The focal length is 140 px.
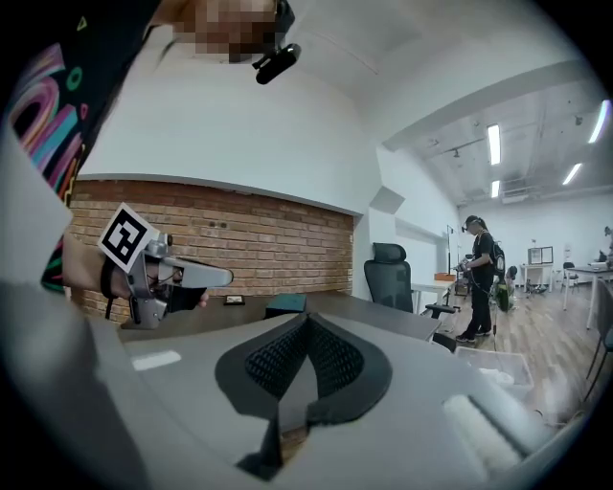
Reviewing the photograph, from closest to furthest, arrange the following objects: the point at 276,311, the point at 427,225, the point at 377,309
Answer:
the point at 276,311, the point at 377,309, the point at 427,225

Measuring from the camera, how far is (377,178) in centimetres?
106.3

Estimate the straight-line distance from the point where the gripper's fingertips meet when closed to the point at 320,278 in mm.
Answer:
1030

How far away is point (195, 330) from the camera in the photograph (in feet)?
1.320

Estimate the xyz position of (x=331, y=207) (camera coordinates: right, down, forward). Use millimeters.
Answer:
(175, -281, 1084)

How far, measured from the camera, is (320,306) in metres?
0.774

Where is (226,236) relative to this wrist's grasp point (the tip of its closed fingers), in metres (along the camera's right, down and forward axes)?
(-0.503, -0.096, 0.717)

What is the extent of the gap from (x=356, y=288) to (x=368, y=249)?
36.3 cm

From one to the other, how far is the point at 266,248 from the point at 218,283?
0.761 metres

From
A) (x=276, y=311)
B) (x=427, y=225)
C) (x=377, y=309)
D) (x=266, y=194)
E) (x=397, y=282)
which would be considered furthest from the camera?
(x=427, y=225)

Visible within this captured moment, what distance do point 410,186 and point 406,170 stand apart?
231 mm

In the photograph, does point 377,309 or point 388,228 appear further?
point 388,228

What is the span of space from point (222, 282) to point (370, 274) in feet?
3.284

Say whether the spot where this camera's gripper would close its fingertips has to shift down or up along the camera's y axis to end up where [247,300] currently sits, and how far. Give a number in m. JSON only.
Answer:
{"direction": "down", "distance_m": 0.282}

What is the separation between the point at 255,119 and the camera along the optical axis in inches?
31.41

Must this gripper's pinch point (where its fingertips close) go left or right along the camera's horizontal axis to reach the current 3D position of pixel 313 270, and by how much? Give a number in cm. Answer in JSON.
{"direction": "right", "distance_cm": 4.2}

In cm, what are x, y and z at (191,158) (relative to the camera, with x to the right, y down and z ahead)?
(-67.7, -49.1, 62.1)

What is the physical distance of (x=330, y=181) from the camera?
1.049m

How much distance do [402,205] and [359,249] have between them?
859 mm

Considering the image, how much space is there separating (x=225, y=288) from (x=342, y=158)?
1.328 m

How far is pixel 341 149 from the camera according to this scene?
112.9 cm

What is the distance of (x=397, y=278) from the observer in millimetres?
1054

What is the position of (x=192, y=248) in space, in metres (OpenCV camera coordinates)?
(-0.690, 0.028, 0.725)

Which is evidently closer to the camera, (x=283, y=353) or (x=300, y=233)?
(x=283, y=353)

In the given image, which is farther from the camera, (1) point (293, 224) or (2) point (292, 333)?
(1) point (293, 224)

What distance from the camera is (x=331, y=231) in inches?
46.88

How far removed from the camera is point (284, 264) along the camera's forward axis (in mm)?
986
